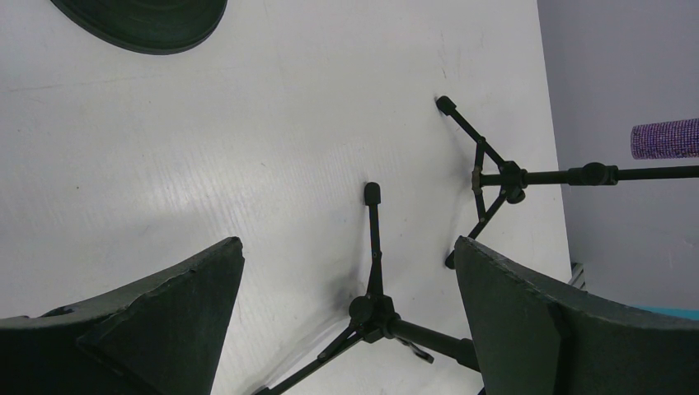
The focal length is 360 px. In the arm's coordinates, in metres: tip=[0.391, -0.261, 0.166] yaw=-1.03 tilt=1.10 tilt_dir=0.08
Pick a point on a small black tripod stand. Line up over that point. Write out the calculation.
Small black tripod stand: at (593, 174)
Where the gripper would land: (221, 232)
Error right in the picture ≈ 0.282 m
Error up in the picture ≈ 0.052 m
Picture right, in the arm's axes = (cos(yaw), sin(yaw)) = (cos(-1.03), sin(-1.03)) = (0.515, -0.857)
Picture up, in the arm's axes = (-sin(yaw), cos(yaw)) = (0.857, 0.515)
Move = error right × picture right + error up × picture up = 0.282 × (0.515, -0.857) + 0.052 × (0.857, 0.515) = (0.190, -0.215) m
Goal = tip + move = (0.391, -0.261) + (0.190, -0.215) = (0.581, -0.476) m
Length of the move = √(0.190² + (-0.215)²) = 0.287 m
Lined up before the move (within 0.02 m)? 0.287 ≥ 0.02, so no
